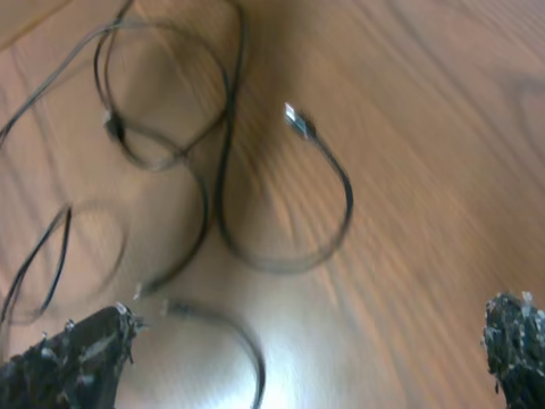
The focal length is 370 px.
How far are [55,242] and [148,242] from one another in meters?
0.12

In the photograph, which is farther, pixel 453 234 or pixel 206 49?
pixel 206 49

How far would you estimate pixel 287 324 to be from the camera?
31.9cm

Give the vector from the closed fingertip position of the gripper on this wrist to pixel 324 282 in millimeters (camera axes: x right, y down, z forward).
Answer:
(39, 33, 225)

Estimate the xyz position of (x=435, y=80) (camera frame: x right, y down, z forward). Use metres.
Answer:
(0.159, -0.121, 0.346)

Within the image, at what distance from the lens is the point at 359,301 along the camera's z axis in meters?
0.31

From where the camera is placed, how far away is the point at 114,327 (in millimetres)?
94

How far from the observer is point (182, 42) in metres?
0.46

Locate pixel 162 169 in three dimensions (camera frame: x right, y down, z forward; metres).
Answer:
(-0.119, -0.038, 0.412)

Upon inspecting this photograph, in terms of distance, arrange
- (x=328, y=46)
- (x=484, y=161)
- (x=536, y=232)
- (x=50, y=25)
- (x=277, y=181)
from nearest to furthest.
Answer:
1. (x=536, y=232)
2. (x=484, y=161)
3. (x=277, y=181)
4. (x=328, y=46)
5. (x=50, y=25)

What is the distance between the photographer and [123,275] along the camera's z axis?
0.39 meters

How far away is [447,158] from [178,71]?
0.32 metres

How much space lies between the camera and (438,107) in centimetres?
33.7

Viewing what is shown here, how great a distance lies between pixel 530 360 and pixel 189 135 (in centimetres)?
38.6

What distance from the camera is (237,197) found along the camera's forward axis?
373 millimetres

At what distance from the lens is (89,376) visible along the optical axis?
0.279 ft

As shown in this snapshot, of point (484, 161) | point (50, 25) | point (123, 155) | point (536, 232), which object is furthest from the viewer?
point (50, 25)

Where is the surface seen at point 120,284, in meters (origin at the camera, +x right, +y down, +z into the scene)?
(-0.152, 0.081, 0.383)

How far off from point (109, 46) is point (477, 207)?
489 millimetres

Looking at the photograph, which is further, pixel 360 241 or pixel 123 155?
pixel 123 155

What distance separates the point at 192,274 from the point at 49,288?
169 mm

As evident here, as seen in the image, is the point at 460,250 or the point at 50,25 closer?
the point at 460,250

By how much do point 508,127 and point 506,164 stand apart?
35 millimetres

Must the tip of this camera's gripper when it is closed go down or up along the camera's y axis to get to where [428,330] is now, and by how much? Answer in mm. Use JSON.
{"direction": "down", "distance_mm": 65}

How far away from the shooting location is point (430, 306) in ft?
0.94

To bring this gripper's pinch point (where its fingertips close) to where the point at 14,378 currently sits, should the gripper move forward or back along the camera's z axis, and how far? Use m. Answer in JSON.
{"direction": "back", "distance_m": 0.031}

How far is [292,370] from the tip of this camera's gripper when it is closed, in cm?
23.5
